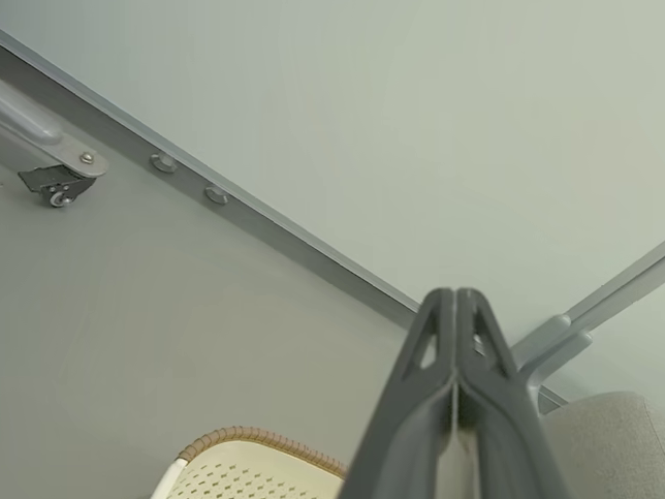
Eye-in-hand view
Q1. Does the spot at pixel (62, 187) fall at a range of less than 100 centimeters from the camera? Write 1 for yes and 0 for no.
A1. 1

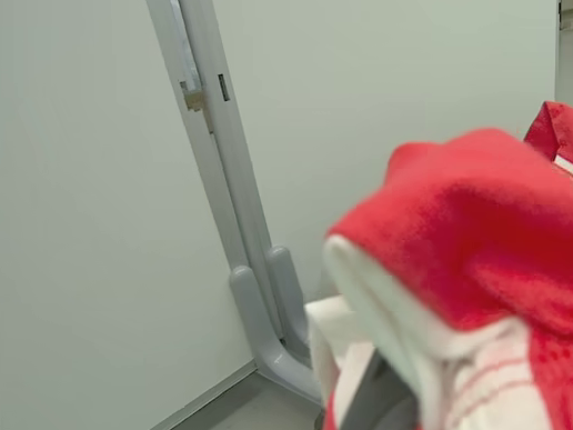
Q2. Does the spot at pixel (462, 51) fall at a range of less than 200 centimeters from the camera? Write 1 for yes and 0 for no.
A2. 1

